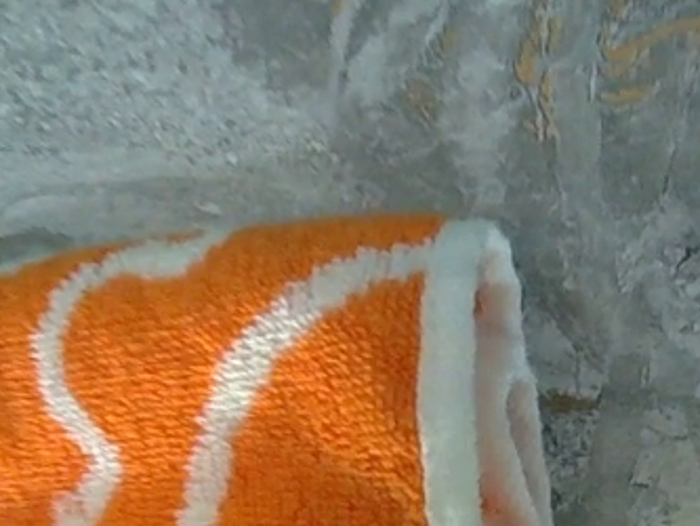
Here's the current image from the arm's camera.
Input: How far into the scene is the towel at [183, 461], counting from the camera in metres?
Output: approximately 0.117 meters
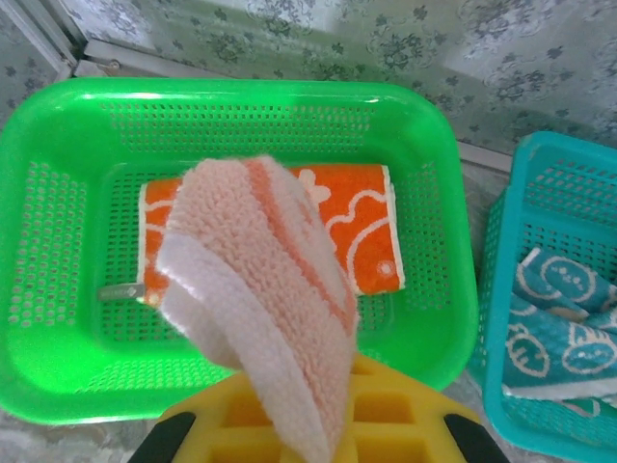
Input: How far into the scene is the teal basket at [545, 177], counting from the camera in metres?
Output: approximately 0.374 meters
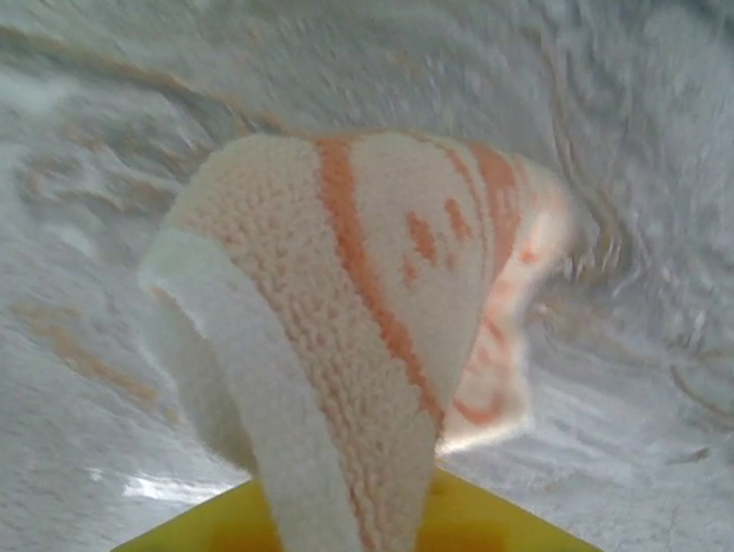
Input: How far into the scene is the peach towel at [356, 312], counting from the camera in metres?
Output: approximately 0.067 meters
